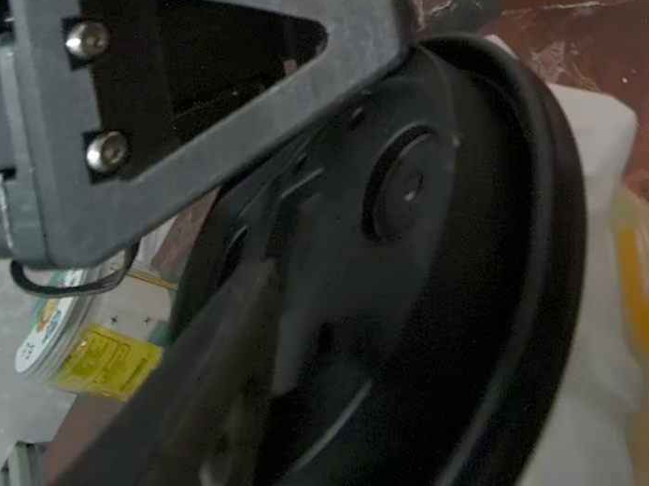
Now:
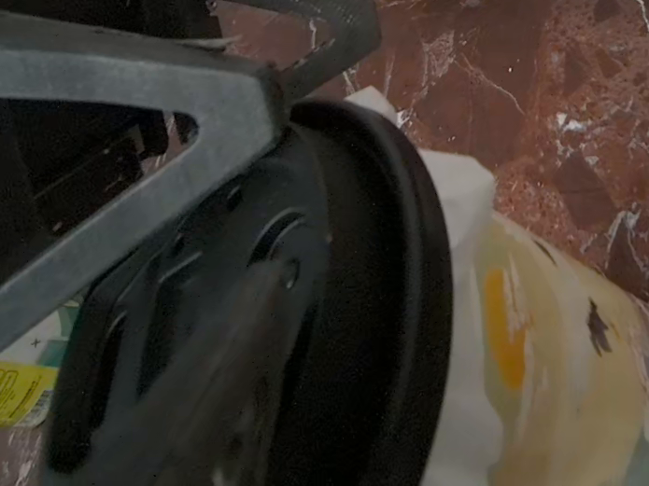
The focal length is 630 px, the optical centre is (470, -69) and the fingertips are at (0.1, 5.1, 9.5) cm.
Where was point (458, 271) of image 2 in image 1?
[592, 203]
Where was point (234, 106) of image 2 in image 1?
[363, 17]
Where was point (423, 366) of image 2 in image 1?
[550, 278]
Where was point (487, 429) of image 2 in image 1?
[625, 375]
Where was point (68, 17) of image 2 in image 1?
out of view
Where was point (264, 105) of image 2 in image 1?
[392, 19]
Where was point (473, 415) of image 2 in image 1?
[608, 356]
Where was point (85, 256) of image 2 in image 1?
[213, 158]
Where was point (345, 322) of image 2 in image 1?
[471, 235]
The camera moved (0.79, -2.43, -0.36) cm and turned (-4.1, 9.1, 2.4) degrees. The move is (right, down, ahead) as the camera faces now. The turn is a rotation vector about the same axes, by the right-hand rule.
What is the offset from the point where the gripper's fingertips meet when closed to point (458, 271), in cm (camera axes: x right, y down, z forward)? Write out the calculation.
Same point in image 1: (592, 203)
Lens distortion: small
Without the rotation = (592, 203) rotated by (4.1, -9.1, -2.4) degrees = (498, 143)
Shift in y = 143 - 271 = -128 px
Pixels from centre = 143 - (-69) = 212 px
Depth = (focal length × move down - pixels from centre × move ahead) / shift = (630 × (-2.43) - 212 × (-0.36)) / (-128) = (-1530.9 - (-76.32)) / (-128) = -1454.58 / (-128) = 11.4 cm
Right of the camera ≈ -0.2 cm
Down from the camera ≈ 5.8 cm
From the fingertips = (right, down, depth) - fingertips = (-0.2, 5.8, 11.4) - (0.1, 5.1, 9.5) = (-0.3, 0.7, 1.9) cm
Would the fingertips close on that exact spot? maybe
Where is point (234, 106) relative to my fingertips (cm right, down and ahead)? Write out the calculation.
Same point in image 1: (363, 17)
Lens distortion: small
Without the rotation = (363, 17) rotated by (4.1, -9.1, -2.4) degrees = (260, -19)
Shift in y = -19 - 106 = -125 px
Pixels from centre = -19 - (-69) = 50 px
Depth = (focal length × move down - pixels from centre × move ahead) / shift = (630 × (-2.43) - 50 × (-0.36)) / (-125) = (-1530.9 - (-18)) / (-125) = -1512.9 / (-125) = 12.1 cm
Right of the camera ≈ -4.5 cm
Down from the camera ≈ 3.1 cm
From the fingertips = (right, down, depth) - fingertips = (-4.5, 3.1, 12.1) - (0.1, 5.1, 9.5) = (-4.6, -2.0, 2.6) cm
Would the fingertips close on that exact spot? no
